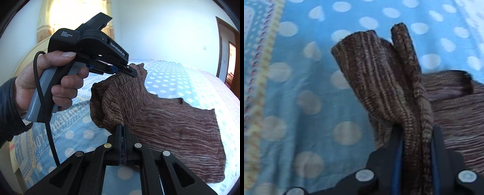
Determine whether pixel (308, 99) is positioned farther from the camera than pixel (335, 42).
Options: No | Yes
No
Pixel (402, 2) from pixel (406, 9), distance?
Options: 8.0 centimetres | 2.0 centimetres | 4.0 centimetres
2.0 centimetres
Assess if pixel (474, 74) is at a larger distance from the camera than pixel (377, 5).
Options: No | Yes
No
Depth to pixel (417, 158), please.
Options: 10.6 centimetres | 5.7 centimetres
10.6 centimetres
